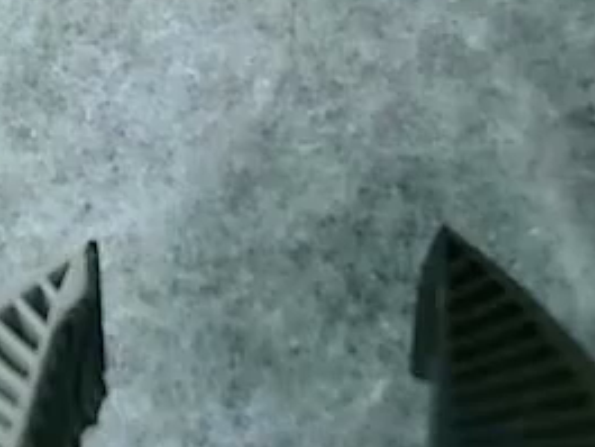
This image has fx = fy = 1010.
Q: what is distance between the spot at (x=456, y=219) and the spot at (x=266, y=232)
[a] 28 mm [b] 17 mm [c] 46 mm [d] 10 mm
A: [a]
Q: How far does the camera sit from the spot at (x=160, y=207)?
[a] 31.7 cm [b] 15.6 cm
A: [b]
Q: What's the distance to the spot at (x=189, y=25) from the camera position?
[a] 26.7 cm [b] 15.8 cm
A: [b]
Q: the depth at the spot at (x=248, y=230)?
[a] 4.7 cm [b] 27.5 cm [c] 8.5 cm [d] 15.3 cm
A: [d]
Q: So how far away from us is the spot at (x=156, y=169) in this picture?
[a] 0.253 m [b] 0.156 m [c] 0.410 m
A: [b]
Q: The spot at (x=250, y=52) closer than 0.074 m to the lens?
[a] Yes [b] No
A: [b]
